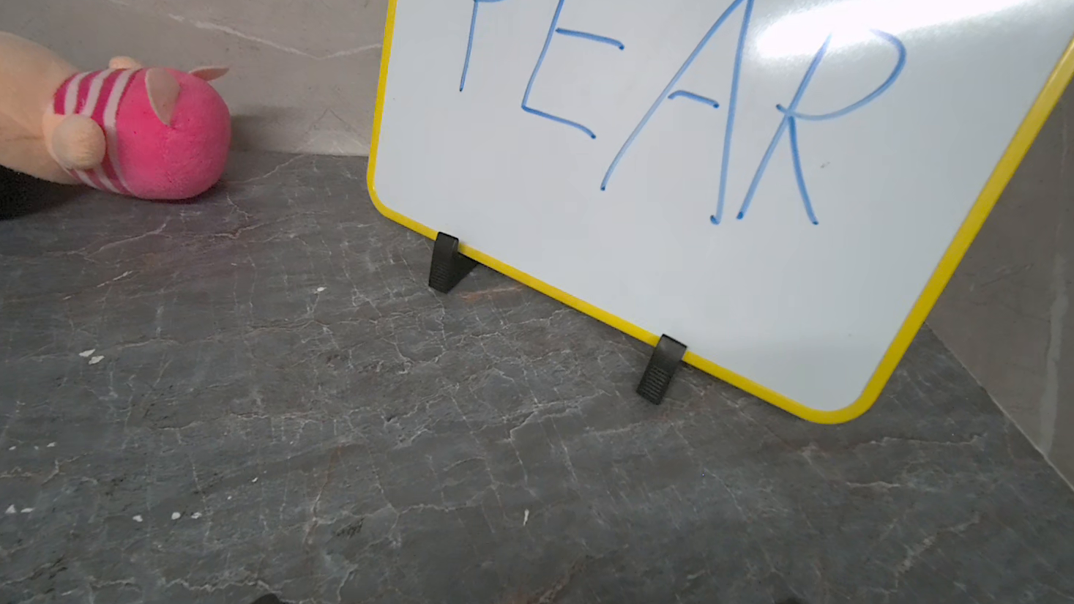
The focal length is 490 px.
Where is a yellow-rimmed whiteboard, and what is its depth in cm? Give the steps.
Location: (714, 108)
Edge pixels: (371, 159), (1019, 159)
Size in pixels = 1019 - 371 = 648 px
Actual size: about 30.3 cm
Distance = focal length * actual size / size in pixels = 490 * 30.3 / 648 = 22.9 cm
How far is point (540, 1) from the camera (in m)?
0.238
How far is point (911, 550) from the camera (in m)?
0.201
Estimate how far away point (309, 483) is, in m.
0.203
